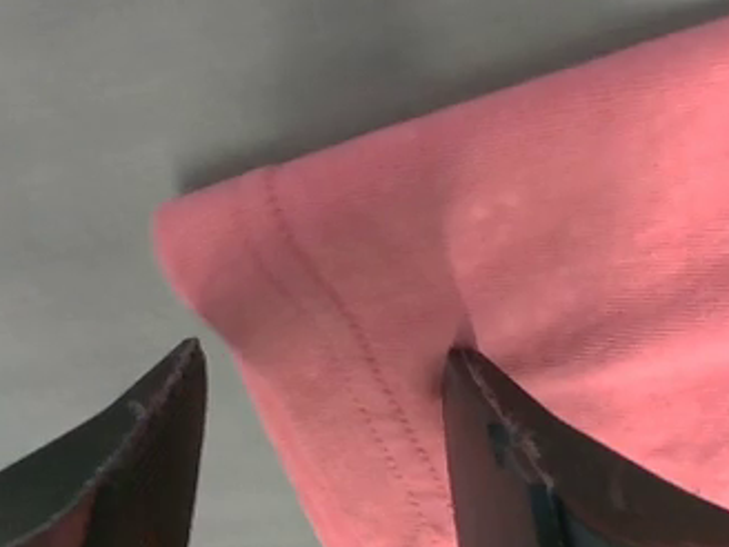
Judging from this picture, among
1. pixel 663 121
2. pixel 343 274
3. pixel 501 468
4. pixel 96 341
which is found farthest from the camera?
pixel 96 341

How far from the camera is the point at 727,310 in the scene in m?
0.132

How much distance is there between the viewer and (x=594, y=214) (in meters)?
0.130

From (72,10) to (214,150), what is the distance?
31 mm

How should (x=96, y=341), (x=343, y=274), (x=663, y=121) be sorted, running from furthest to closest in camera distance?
(x=96, y=341)
(x=343, y=274)
(x=663, y=121)

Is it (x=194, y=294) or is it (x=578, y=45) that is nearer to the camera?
(x=578, y=45)

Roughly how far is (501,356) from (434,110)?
0.043m

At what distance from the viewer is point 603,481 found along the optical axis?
0.289ft

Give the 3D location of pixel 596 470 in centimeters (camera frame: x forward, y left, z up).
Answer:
(9.1, -2.4, -2.0)

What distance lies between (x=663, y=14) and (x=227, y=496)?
0.123 meters

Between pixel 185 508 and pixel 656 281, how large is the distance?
0.078 meters

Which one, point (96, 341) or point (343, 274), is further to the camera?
point (96, 341)

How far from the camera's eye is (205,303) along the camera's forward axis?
15.1 centimetres

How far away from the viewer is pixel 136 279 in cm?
15.8

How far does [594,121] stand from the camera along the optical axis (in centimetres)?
12.3

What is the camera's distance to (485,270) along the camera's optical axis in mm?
138

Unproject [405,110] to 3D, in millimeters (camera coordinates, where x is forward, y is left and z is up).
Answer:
(131, -6, 24)

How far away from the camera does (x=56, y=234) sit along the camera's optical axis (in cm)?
15.7

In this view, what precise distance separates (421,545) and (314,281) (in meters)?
0.061

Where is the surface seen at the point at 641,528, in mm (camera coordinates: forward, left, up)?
(74, -23, -21)

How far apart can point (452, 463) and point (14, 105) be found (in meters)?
0.094

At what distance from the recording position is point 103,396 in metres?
0.174

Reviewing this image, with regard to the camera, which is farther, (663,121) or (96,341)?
(96,341)
